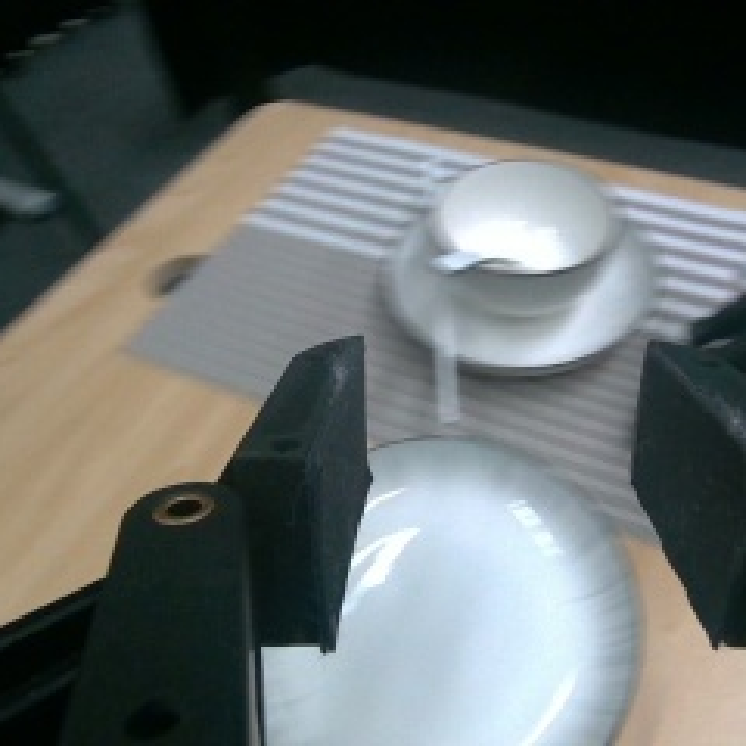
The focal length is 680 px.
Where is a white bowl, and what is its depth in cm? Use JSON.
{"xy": [520, 216], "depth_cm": 45.7}
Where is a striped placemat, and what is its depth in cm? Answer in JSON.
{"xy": [284, 290], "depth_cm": 49.0}
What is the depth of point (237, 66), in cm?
143.3
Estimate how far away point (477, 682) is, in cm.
30.4
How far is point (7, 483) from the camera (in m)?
0.397
